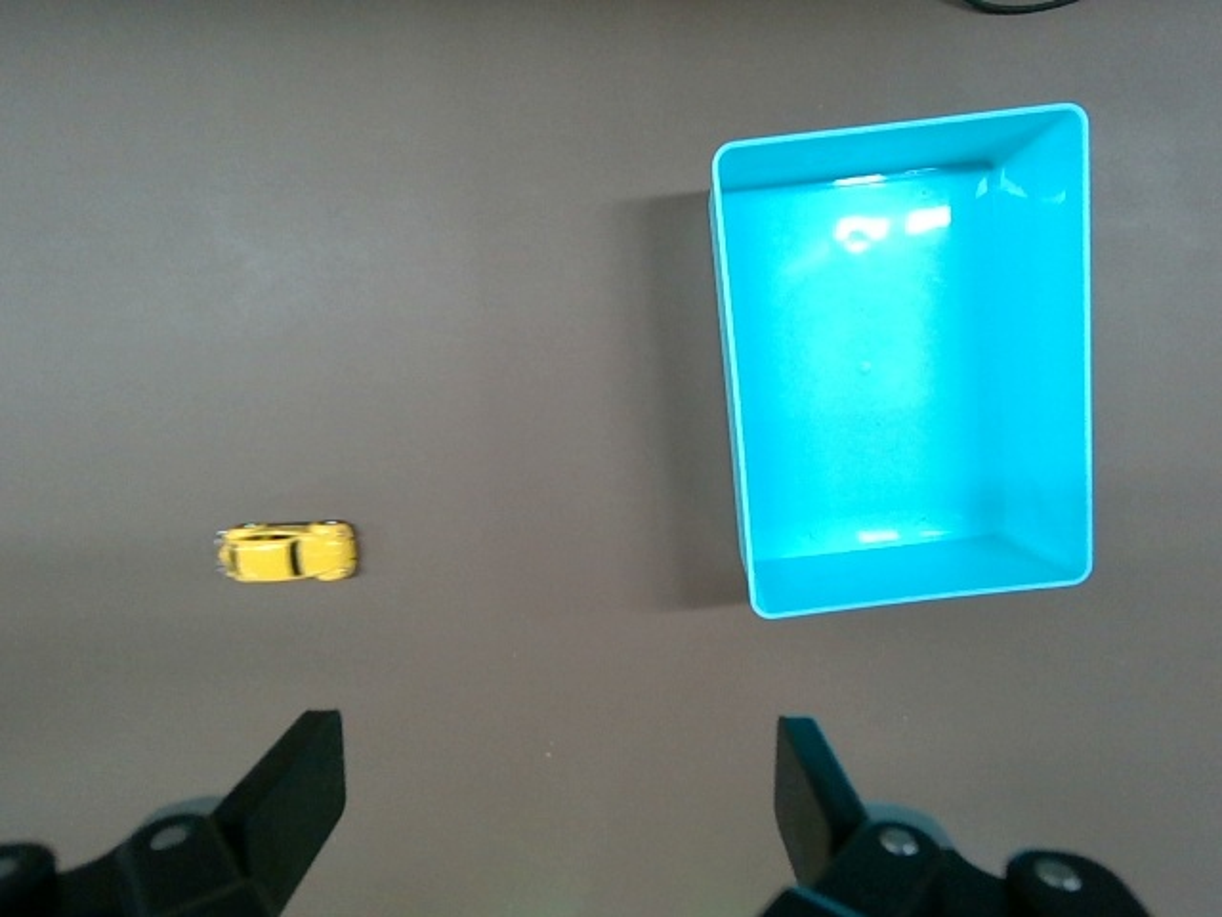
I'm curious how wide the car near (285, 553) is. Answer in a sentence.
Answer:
That'd be about 0.047 m.
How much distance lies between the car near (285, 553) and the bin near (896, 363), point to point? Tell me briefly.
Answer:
Approximately 0.514 m.
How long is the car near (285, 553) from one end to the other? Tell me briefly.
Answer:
Best guess, 0.115 m.
